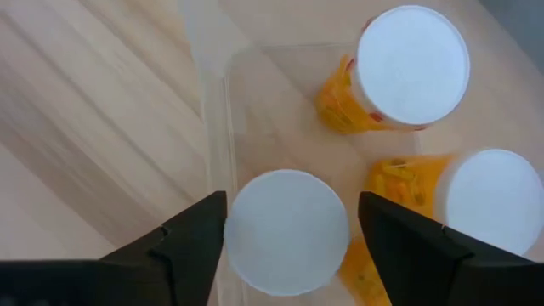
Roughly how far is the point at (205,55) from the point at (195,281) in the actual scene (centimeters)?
13.2 centimeters

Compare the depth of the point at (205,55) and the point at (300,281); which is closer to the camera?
the point at (300,281)

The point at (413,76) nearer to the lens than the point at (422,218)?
no

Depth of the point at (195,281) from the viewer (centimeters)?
7.4 centimeters

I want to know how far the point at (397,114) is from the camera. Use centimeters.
10.1 centimeters

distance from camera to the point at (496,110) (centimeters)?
18.8 centimeters

